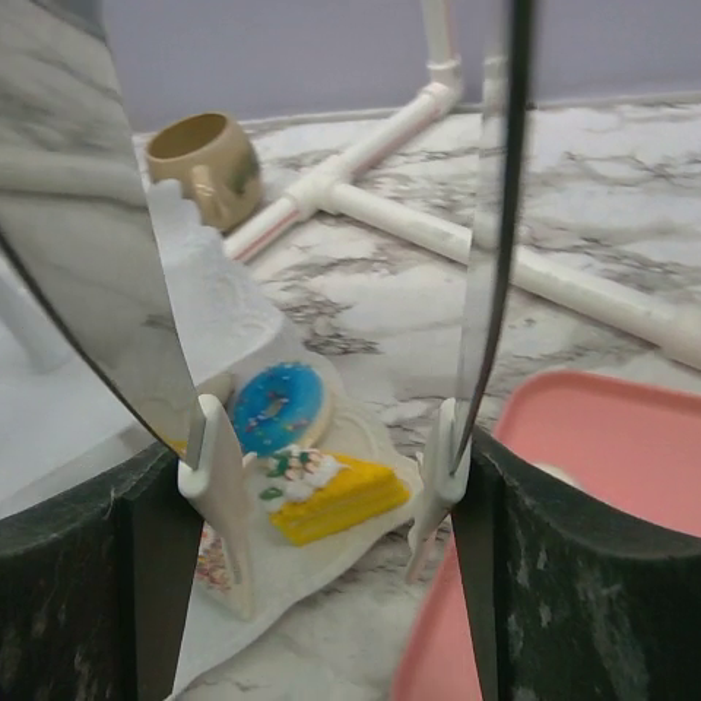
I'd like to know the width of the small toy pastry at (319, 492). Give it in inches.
2.4 inches.
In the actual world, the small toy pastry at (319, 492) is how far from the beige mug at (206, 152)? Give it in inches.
13.1 inches.
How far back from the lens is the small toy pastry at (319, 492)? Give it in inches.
11.6 inches.
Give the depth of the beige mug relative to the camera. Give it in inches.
19.3 inches.
